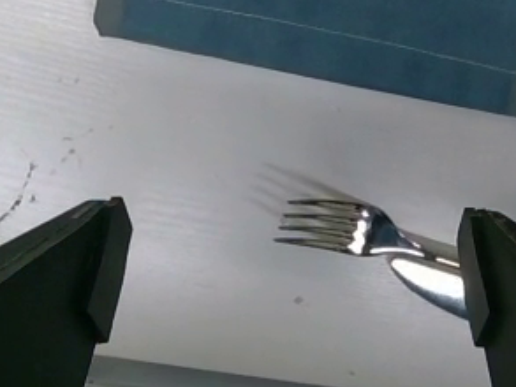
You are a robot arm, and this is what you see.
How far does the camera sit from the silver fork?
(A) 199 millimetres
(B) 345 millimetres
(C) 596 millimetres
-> B
